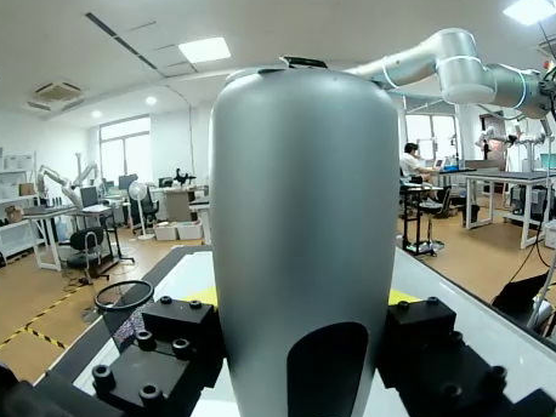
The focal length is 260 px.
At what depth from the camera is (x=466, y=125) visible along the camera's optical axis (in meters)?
4.178

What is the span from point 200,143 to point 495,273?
17.656ft

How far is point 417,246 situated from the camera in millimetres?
2433

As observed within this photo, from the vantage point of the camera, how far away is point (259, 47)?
9.713ft

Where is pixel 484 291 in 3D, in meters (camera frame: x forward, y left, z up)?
(1.359, -1.493, -0.655)

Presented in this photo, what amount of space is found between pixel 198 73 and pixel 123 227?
3574 millimetres

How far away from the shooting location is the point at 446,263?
1986 millimetres

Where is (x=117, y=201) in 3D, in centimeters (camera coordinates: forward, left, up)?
(261.2, 191.1, 4.5)

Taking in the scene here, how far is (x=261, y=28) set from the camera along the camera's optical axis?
2.450 meters

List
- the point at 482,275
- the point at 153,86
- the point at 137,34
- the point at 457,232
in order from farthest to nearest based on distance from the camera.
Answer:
the point at 153,86, the point at 457,232, the point at 137,34, the point at 482,275

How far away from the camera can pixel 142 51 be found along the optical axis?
2.472 metres

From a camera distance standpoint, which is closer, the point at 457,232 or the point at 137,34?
the point at 137,34

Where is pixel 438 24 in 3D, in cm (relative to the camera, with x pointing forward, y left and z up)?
(202.0, -188.4, 219.6)

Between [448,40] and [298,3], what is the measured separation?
2271mm

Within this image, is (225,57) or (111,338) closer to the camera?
(111,338)

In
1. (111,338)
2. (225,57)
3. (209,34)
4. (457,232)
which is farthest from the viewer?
(225,57)

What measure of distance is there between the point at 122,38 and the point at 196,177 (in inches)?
133.11

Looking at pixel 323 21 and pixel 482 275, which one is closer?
pixel 482 275

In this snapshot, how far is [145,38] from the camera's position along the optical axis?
2177mm

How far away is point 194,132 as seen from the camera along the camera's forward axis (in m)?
5.127

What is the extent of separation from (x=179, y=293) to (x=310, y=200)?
1.632 feet

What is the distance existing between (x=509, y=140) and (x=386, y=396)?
11.115 feet

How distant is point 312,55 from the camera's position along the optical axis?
3282 mm
